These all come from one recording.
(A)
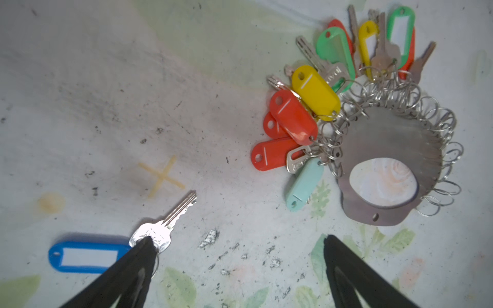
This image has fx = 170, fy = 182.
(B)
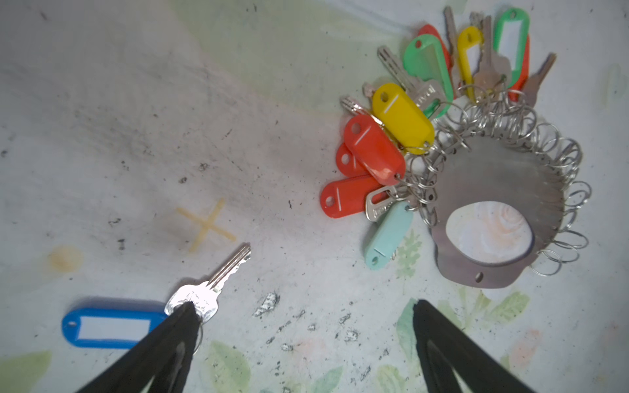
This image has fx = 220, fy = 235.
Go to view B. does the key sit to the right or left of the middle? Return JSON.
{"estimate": "left"}
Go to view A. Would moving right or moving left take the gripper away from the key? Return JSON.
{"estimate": "right"}
